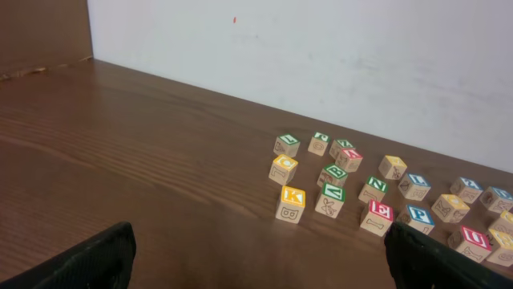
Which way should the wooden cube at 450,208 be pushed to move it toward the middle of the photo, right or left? left
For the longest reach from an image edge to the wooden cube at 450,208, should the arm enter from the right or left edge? left
